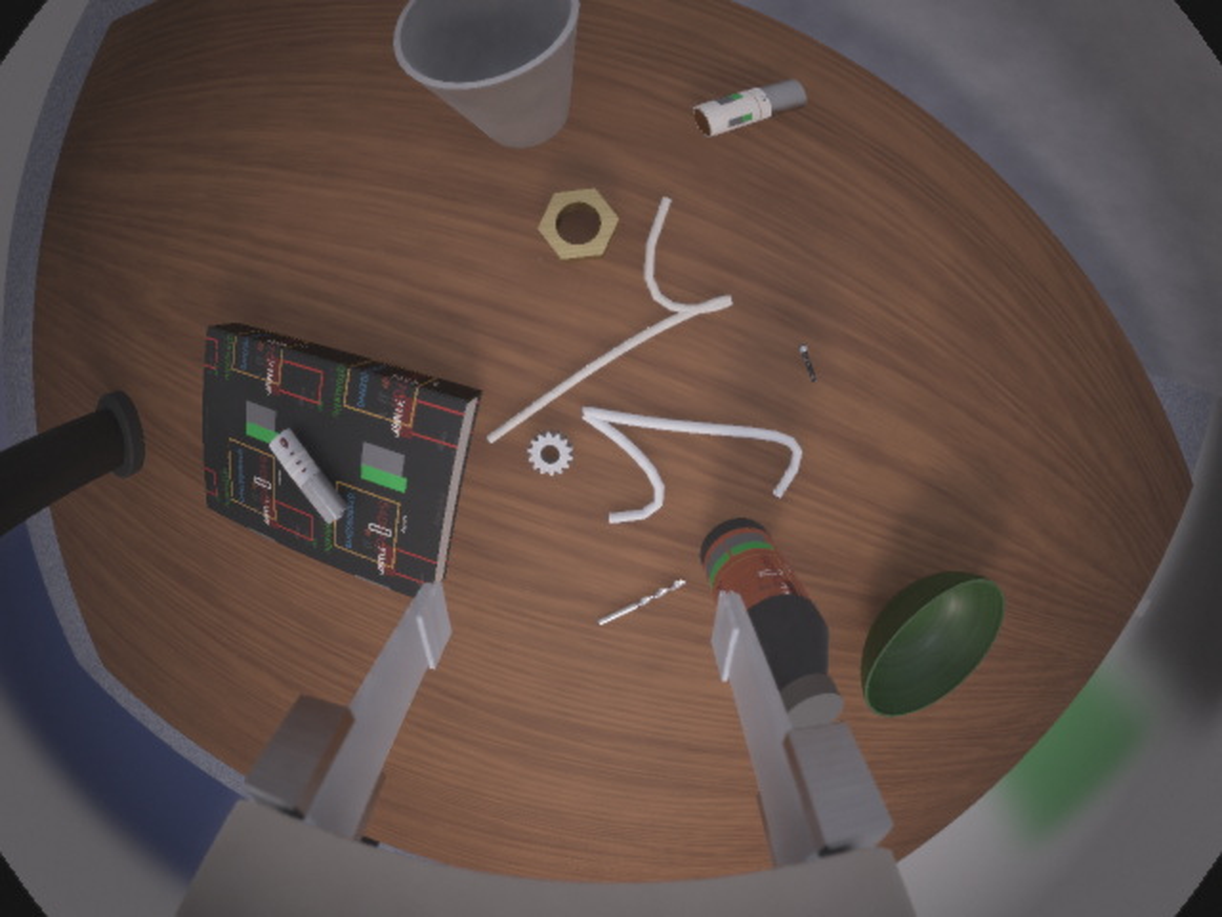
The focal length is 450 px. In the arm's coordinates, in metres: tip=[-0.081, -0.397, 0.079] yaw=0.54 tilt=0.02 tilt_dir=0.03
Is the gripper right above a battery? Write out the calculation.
Battery: pixel (308, 476)
Spot straight below the gripper: (591, 474)
Gap right in the picture: about -0.175 m
Gap up in the picture: about 0.013 m
Picture right, in the arm's axes = (cos(yaw), sin(yaw)) = (cos(0.54), sin(0.54)) = (0.858, 0.514)
Picture up, in the arm's axes = (-sin(yaw), cos(yaw)) = (-0.514, 0.858)
Move = gap right * picture right + gap up * picture up = -0.175 * (0.858, 0.514) + 0.013 * (-0.514, 0.858) = (-0.157, -0.079) m
Goal = tip + move = (-0.081, -0.397) + (-0.157, -0.079) = (-0.238, -0.476) m
Distance to move = sqrt((-0.157)^2 + (-0.079)^2) = 0.176 m
Lined up (within 0.02 m)? 0.176 >= 0.02, so no
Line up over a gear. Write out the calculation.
Gear: pixel (543, 459)
Spot straight below the gripper: (591, 474)
Gap right in the picture: about -0.030 m
Gap up in the picture: about 0.012 m
Picture right, in the arm's axes = (cos(yaw), sin(yaw)) = (cos(0.54), sin(0.54)) = (0.858, 0.514)
Picture up, in the arm's axes = (-sin(yaw), cos(yaw)) = (-0.514, 0.858)
Move = gap right * picture right + gap up * picture up = -0.030 * (0.858, 0.514) + 0.012 * (-0.514, 0.858) = (-0.032, -0.005) m
Goal = tip + move = (-0.081, -0.397) + (-0.032, -0.005) = (-0.113, -0.402) m
Distance to move = sqrt((-0.032)^2 + (-0.005)^2) = 0.032 m
Lined up before the move (within 0.02 m)? 0.032 >= 0.02, so no
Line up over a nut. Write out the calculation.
Nut: pixel (571, 205)
Spot straight below the gripper: (591, 474)
Gap right in the picture: about -0.013 m
Gap up in the picture: about 0.164 m
Picture right, in the arm's axes = (cos(yaw), sin(yaw)) = (cos(0.54), sin(0.54)) = (0.858, 0.514)
Picture up, in the arm's axes = (-sin(yaw), cos(yaw)) = (-0.514, 0.858)
Move = gap right * picture right + gap up * picture up = -0.013 * (0.858, 0.514) + 0.164 * (-0.514, 0.858) = (-0.095, 0.134) m
Goal = tip + move = (-0.081, -0.397) + (-0.095, 0.134) = (-0.176, -0.263) m
Distance to move = sqrt((-0.095)^2 + 0.134^2) = 0.164 m
Lined up before the move (within 0.02 m)? 0.164 >= 0.02, so no
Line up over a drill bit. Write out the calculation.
Drill bit: pixel (640, 602)
Spot straight below the gripper: (591, 474)
Gap right in the picture: about 0.036 m
Gap up in the picture: about -0.098 m
Picture right, in the arm's axes = (cos(yaw), sin(yaw)) = (cos(0.54), sin(0.54)) = (0.858, 0.514)
Picture up, in the arm's axes = (-sin(yaw), cos(yaw)) = (-0.514, 0.858)
Move = gap right * picture right + gap up * picture up = 0.036 * (0.858, 0.514) + (-0.098) * (-0.514, 0.858) = (0.081, -0.066) m
Goal = tip + move = (-0.081, -0.397) + (0.081, -0.066) = (0.000, -0.463) m
Distance to move = sqrt(0.081^2 + (-0.066)^2) = 0.104 m
Lined up before the move (within 0.02 m)? 0.104 >= 0.02, so no
